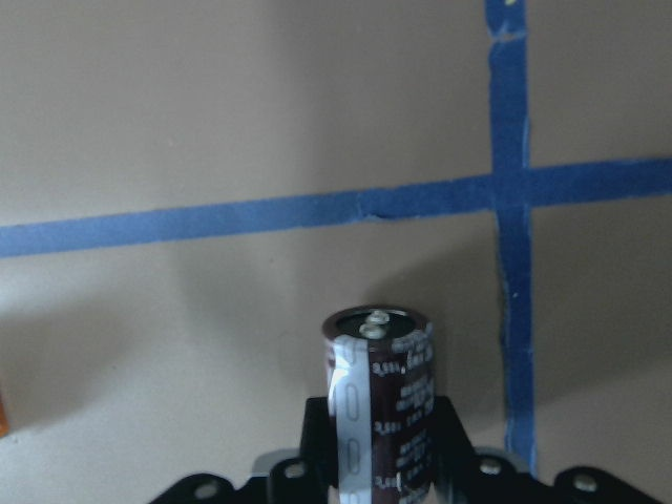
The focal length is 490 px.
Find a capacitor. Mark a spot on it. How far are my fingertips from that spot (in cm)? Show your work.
Where the fingertips would meet: pixel (376, 428), depth ~ 16.0 cm
Capacitor: pixel (379, 345), depth ~ 12.2 cm
Forward = object depth - fingertip depth = 12.2 - 16.0 = -3.8 cm
Right of the fingertips ~ -0.2 cm
Down from the fingertips ~ -3.5 cm
Distance = sqrt(forward**2 + right**2 + down**2) = sqrt((-3.8)**2 + (-0.2)**2 + (-3.5)**2) = 5.2 cm
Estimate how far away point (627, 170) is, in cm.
13.1
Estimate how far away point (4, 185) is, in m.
0.149
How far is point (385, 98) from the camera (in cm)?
13.2
